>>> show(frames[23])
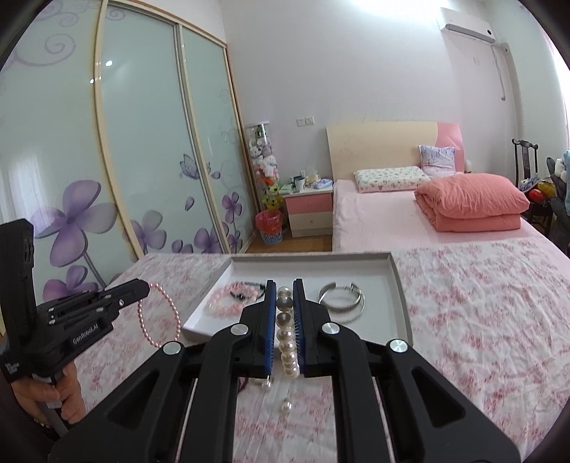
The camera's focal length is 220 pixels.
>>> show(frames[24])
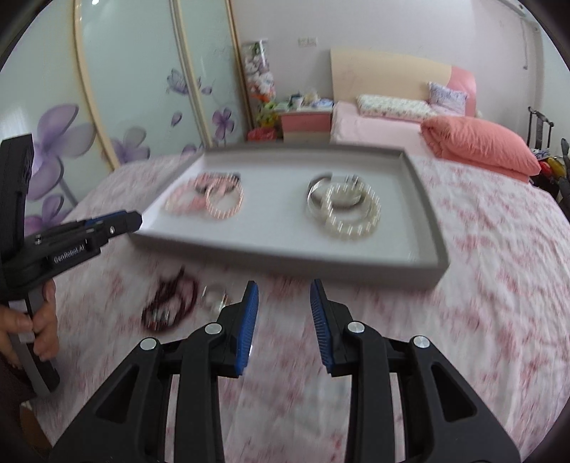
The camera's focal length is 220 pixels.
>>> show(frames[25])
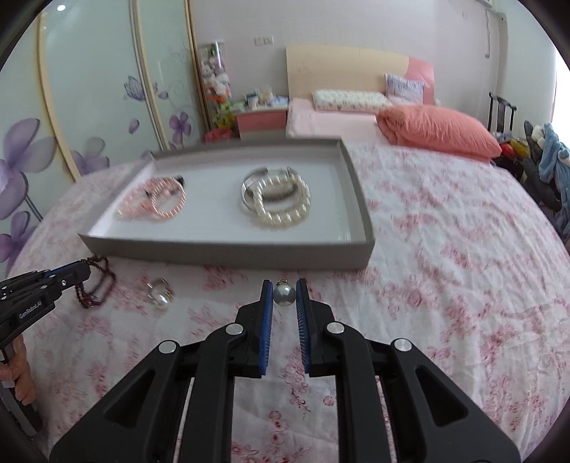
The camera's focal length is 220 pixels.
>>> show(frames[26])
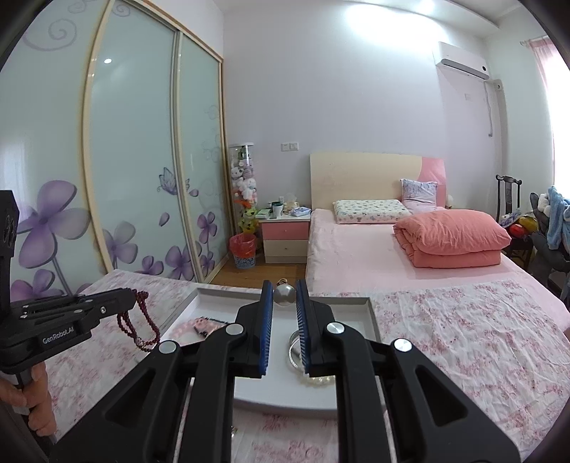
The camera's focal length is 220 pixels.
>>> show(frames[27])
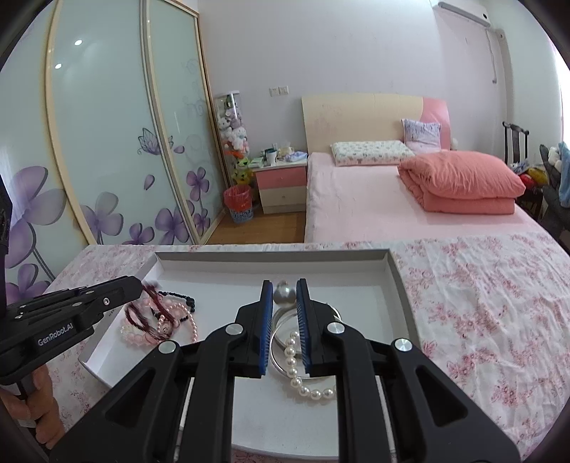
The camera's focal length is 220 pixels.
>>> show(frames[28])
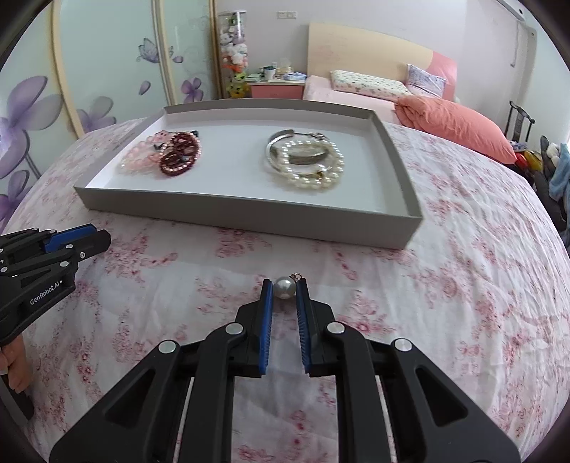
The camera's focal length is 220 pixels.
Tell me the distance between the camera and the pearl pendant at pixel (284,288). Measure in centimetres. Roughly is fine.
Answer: 12cm
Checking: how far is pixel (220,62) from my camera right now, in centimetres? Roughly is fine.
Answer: 155cm
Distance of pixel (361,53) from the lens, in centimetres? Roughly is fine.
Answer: 138cm
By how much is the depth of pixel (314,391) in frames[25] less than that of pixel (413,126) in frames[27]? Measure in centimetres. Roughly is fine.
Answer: 144cm
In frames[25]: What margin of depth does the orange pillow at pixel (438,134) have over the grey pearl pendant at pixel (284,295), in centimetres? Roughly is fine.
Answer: 68cm
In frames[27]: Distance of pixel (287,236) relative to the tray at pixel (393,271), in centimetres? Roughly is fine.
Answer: 148cm
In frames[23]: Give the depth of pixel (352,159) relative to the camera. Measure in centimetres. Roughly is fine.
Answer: 200cm
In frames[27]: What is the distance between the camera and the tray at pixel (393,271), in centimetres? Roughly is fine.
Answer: 21cm
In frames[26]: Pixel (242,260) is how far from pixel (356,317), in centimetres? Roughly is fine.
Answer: 178cm
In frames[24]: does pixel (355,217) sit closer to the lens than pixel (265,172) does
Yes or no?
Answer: yes
